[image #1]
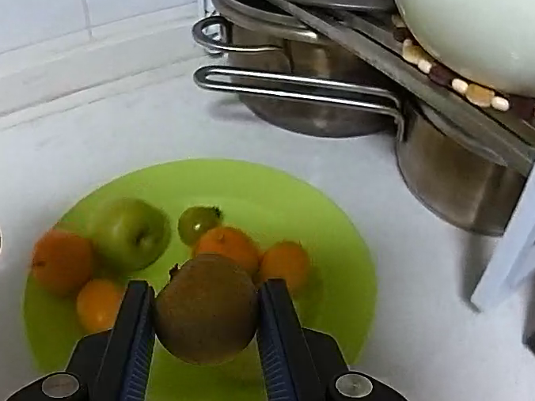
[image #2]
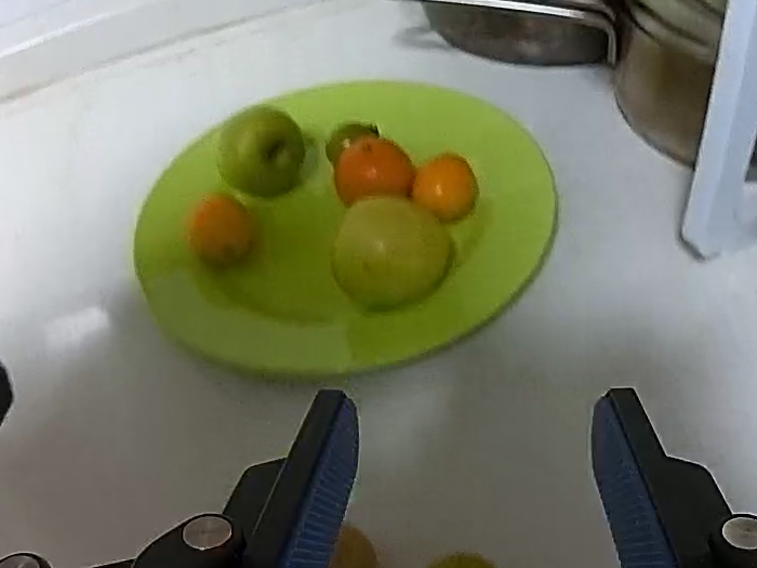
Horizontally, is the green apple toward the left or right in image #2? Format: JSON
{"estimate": "left"}
